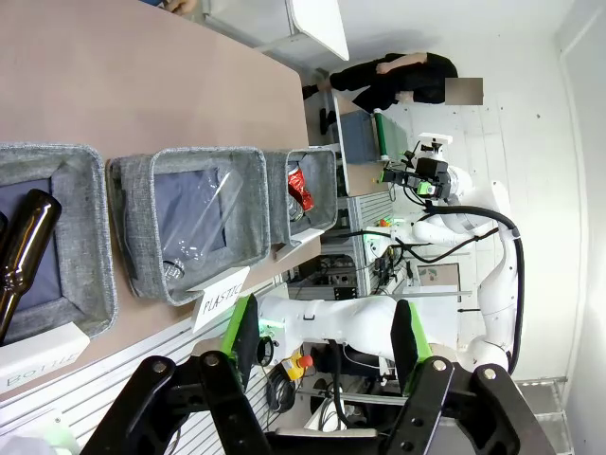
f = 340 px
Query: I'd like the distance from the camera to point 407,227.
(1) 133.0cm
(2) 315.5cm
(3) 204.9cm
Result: (3)
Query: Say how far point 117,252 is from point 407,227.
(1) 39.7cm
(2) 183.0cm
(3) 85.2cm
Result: (2)
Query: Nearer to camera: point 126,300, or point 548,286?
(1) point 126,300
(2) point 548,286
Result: (1)
